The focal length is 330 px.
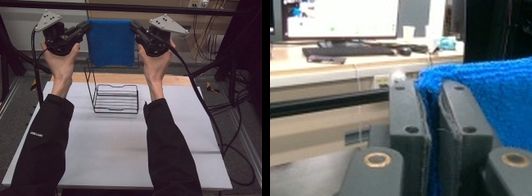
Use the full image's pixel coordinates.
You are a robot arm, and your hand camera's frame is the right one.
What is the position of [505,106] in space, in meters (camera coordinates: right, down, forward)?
(0.041, 0.003, 0.133)

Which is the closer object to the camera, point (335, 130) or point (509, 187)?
point (509, 187)

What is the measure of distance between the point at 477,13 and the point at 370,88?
549mm

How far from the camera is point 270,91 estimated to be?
1.22 m

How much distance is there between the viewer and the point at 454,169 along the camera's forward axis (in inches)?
3.05

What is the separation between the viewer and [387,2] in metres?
1.76

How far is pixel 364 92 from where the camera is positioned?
112.4 cm

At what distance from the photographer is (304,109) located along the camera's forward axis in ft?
3.27

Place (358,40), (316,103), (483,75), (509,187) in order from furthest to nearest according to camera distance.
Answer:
(358,40) > (316,103) > (483,75) > (509,187)

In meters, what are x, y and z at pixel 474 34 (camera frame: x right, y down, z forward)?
(0.305, -0.265, 1.382)

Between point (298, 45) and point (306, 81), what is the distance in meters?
0.44

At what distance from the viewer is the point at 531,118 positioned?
0.498 ft

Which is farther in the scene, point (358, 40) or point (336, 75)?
point (358, 40)

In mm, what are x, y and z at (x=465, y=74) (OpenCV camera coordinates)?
(23, -8, 117)

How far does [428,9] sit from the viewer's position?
15.135ft

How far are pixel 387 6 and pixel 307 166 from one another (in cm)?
103.7

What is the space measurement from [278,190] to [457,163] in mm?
1835

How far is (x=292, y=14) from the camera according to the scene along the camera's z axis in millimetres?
1538

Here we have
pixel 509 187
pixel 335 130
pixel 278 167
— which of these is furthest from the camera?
pixel 278 167

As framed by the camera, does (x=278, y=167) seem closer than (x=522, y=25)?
No

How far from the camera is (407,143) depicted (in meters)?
0.08

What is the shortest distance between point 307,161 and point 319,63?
848mm

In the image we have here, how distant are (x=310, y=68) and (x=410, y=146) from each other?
1307mm
